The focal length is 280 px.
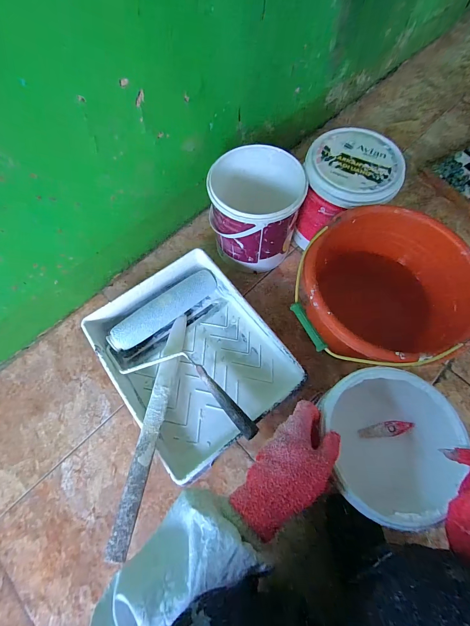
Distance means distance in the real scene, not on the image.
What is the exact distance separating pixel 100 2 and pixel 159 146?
0.620 feet

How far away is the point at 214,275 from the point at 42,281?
0.32 metres

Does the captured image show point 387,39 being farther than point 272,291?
Yes

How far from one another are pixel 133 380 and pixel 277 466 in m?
0.33

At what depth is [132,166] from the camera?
492 millimetres

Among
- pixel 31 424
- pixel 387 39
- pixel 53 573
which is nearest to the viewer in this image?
pixel 53 573

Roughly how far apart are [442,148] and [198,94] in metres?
0.73

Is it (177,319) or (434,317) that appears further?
(177,319)

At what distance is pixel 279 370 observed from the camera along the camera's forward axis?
52.7 centimetres

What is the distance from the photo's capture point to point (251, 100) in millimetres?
591

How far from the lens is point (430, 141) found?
0.82 m

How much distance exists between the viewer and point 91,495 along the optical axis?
0.49 metres

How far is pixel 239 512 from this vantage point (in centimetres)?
27.9

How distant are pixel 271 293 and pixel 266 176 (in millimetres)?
247

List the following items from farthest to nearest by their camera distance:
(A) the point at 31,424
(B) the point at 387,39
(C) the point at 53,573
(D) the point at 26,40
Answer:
1. (B) the point at 387,39
2. (A) the point at 31,424
3. (C) the point at 53,573
4. (D) the point at 26,40

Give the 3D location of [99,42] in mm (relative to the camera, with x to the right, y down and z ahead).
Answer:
(-169, -338, 352)

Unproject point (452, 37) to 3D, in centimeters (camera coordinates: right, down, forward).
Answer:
(77.5, -98.3, 100.5)

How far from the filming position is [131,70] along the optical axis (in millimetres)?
396

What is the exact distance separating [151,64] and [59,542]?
76.1 centimetres

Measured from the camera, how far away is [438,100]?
0.87 m

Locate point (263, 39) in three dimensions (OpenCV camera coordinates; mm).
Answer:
(52, -500, 516)

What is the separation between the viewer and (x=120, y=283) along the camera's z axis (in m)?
0.65

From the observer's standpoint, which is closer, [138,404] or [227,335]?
[138,404]
